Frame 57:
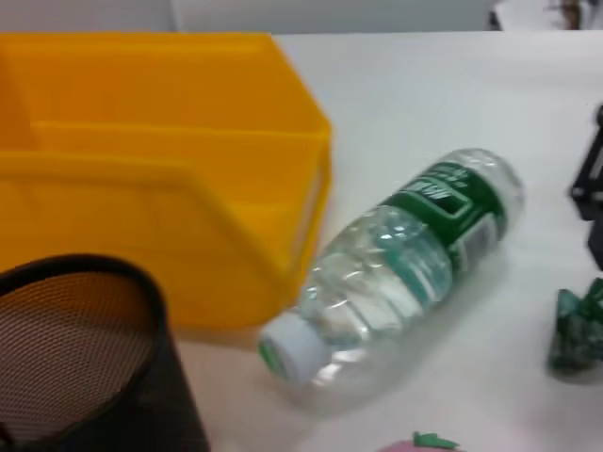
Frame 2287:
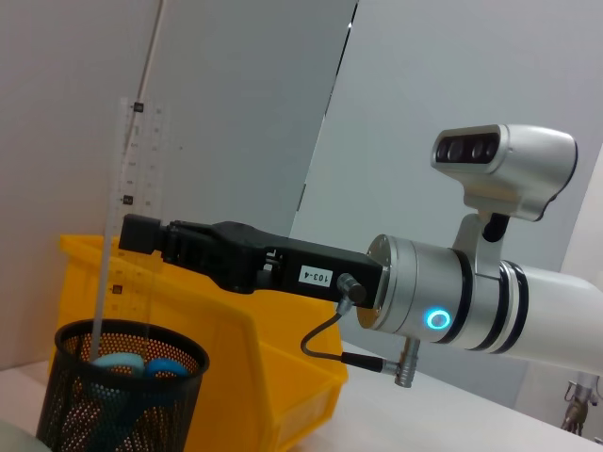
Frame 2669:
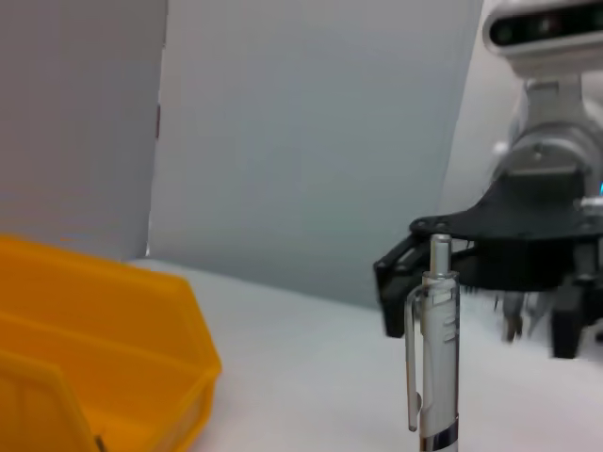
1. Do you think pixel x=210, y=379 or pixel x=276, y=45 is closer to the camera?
pixel x=210, y=379
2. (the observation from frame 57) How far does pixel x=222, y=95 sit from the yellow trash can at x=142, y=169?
about 13.2 cm
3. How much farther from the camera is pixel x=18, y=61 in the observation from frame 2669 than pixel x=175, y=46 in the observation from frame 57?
14.2 cm
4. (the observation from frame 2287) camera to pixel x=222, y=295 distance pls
about 53.3 cm
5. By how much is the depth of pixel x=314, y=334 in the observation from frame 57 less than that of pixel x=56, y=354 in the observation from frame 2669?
17.4 cm
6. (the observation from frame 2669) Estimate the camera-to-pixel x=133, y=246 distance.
about 76.4 cm
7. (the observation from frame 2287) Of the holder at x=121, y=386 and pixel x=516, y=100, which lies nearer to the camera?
the holder at x=121, y=386
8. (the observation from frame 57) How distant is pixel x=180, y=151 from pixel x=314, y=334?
about 18.0 cm
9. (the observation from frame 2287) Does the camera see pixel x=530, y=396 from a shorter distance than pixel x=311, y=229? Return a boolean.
false
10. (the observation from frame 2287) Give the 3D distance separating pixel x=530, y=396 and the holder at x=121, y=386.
about 245.8 cm
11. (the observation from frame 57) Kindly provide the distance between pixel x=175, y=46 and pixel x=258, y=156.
about 8.3 cm
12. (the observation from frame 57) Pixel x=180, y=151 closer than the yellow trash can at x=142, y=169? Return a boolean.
false
